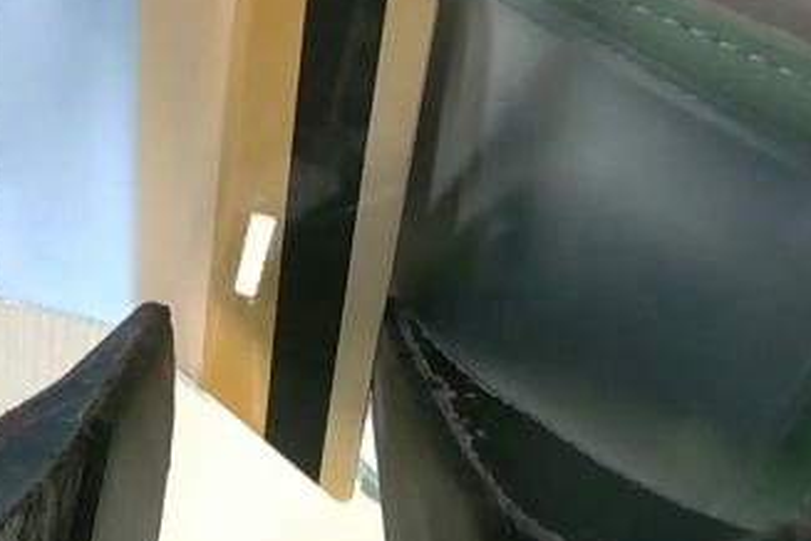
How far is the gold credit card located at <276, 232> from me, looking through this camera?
142 mm
